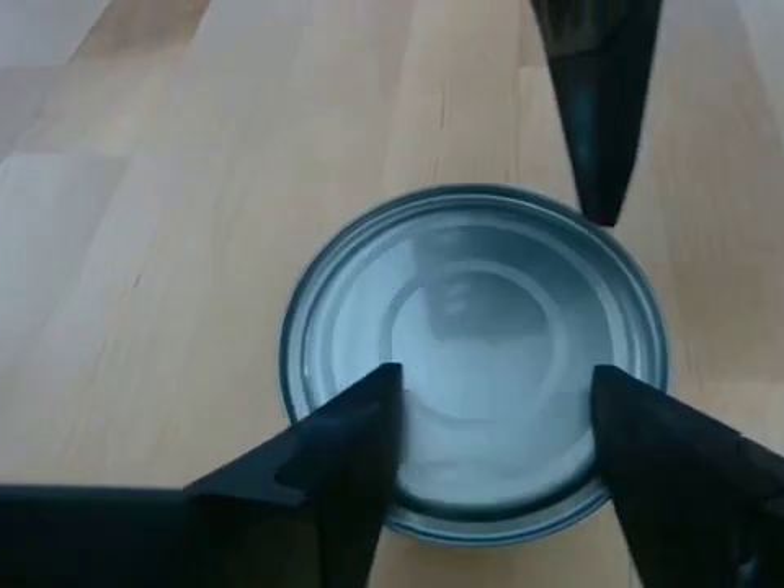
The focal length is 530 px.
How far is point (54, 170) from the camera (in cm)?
18.3
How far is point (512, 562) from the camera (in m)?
0.120
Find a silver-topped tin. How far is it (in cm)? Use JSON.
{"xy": [471, 286], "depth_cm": 11.6}
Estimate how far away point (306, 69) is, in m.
0.204
